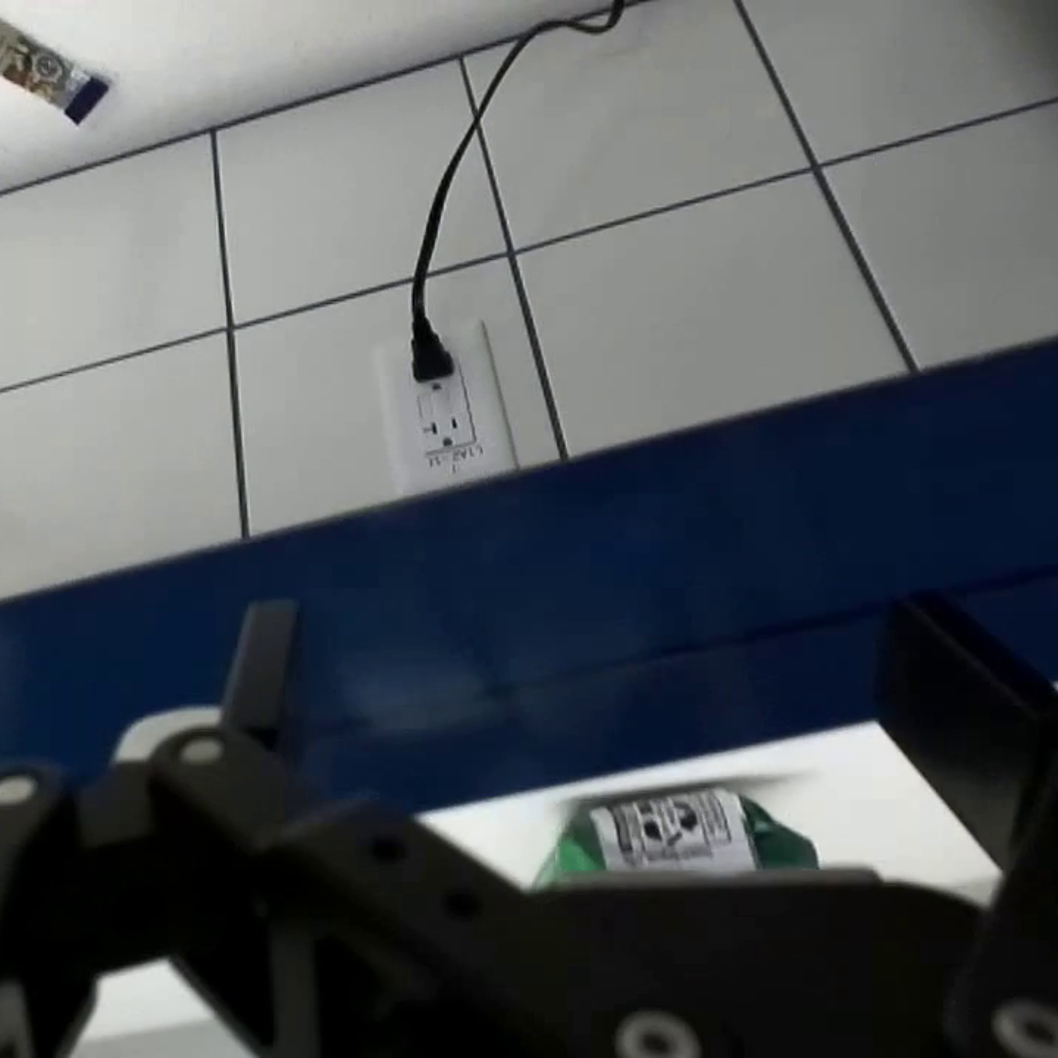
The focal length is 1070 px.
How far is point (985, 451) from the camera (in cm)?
22.7
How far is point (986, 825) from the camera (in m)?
0.13
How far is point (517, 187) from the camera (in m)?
0.76
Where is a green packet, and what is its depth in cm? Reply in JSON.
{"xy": [703, 832], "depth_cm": 21.5}
